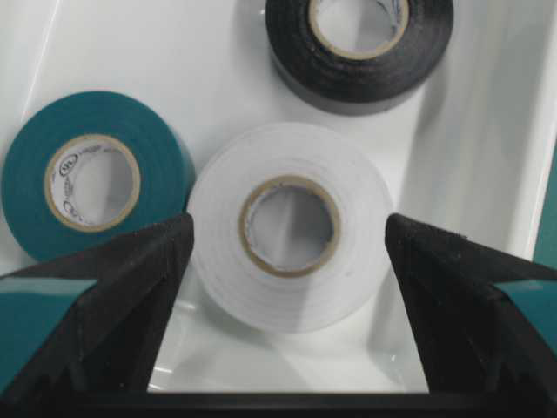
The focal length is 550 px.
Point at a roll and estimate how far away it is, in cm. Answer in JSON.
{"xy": [289, 206], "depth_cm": 21.6}
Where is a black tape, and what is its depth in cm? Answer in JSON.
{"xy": [337, 83], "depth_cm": 20.3}
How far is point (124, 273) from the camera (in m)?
0.116
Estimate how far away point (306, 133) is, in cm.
20.1
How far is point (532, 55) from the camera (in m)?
0.186
